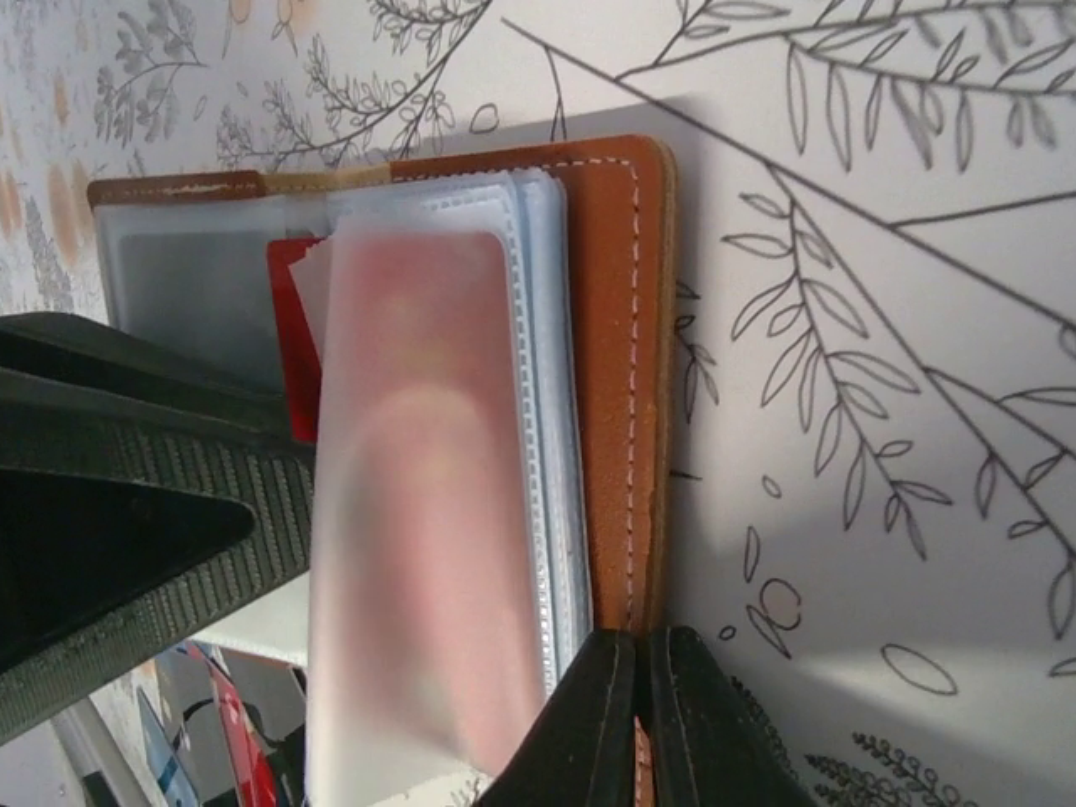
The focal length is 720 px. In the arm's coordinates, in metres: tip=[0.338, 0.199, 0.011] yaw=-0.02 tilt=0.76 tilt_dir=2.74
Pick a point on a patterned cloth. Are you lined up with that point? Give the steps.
Patterned cloth: at (1009, 553)
Spot straight below the gripper: (669, 657)
Gap right in the image ≈ 0.042 m
Gap up in the image ≈ 0.025 m
Image right, in the arm's axes = (cos(yaw), sin(yaw)) = (cos(-0.02), sin(-0.02)) = (1.000, -0.020)
Image up, in the arm's axes = (-sin(yaw), cos(yaw)) = (0.020, 1.000)
Move = gap right * image right + gap up * image up = 0.042 * (1.000, -0.020) + 0.025 * (0.020, 1.000) = (0.043, 0.024) m
New position = tip + move = (0.338, 0.199) + (0.043, 0.024) = (0.381, 0.223) m
Distance to move = sqrt(0.043^2 + 0.024^2) = 0.049 m
Lined up (within 0.02 m)? 0.049 >= 0.02, so no
